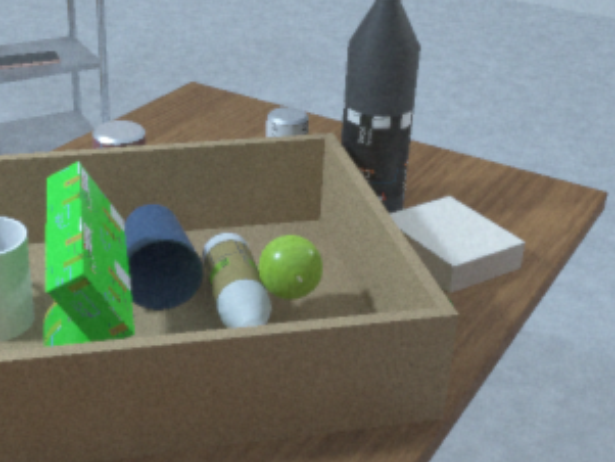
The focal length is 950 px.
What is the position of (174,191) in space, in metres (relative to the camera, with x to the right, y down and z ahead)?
(-0.165, -0.049, 1.172)

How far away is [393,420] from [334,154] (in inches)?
14.41

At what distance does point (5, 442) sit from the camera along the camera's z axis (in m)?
0.815

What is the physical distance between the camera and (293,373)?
2.815 ft

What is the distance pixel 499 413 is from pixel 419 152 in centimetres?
109.3

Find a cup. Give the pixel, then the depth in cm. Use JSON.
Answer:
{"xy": [162, 262], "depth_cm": 110.9}

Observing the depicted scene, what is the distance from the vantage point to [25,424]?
81.1cm

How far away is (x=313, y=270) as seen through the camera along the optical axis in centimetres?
101.1

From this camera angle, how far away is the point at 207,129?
148.7 cm

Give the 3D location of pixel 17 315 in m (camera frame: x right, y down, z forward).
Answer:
(-0.304, 0.089, 0.984)

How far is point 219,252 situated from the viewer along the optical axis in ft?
3.495

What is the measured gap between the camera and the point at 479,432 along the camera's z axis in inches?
90.12

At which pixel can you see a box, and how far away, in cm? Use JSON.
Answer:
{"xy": [458, 244], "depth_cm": 114.5}

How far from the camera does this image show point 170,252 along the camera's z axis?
111.6 cm

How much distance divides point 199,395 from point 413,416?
0.694 ft

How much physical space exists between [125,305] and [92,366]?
9.4 cm
